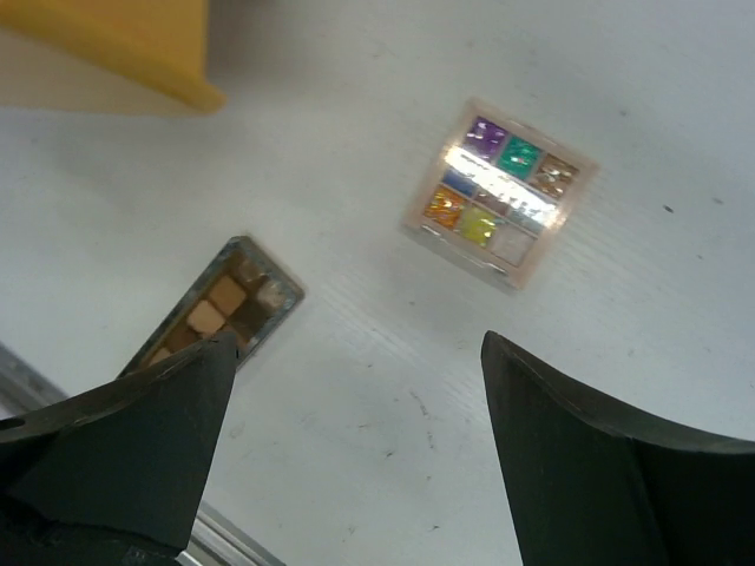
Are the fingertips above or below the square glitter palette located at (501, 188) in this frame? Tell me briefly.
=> The fingertips appear below the square glitter palette located at (501, 188) in the frame.
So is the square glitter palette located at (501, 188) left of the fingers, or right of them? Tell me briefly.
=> Relative to my fingers, the square glitter palette located at (501, 188) is on my right.
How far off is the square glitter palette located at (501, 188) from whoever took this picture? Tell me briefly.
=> Looking through the camera, the square glitter palette located at (501, 188) is about 23 centimetres away.
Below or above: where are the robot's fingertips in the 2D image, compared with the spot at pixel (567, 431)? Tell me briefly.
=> In the 2D image, the robot's fingertips are above the spot at pixel (567, 431).
